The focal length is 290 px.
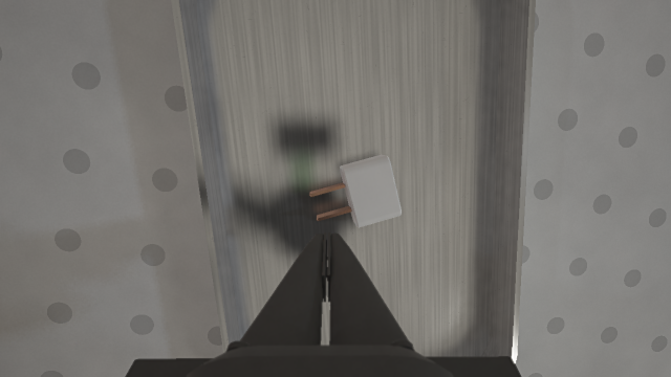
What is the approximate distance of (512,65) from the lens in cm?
13.9

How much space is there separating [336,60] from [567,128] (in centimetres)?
13.5

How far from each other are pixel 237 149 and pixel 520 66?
0.140 meters

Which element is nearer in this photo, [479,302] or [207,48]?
[207,48]

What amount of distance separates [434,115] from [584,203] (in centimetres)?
10.9

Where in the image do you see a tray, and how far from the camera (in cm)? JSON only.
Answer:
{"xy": [355, 104], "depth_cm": 14.5}

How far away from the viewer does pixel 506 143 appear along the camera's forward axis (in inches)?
5.80

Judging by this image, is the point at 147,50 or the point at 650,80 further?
the point at 650,80

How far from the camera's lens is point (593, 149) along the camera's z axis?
0.165 meters

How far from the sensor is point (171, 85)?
13.7 centimetres

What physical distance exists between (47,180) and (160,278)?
0.232 ft

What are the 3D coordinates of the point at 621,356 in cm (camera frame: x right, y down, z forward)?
(19.2, 11.3, 19.3)

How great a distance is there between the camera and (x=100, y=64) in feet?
0.436

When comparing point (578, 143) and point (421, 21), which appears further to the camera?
point (578, 143)

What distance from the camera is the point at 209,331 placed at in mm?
160

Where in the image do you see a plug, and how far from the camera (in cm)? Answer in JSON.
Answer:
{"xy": [366, 192], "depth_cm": 13.6}

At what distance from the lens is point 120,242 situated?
0.483 ft

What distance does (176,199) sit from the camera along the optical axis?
147 millimetres

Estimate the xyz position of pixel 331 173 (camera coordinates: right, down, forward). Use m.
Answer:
(-0.002, -0.008, 0.149)
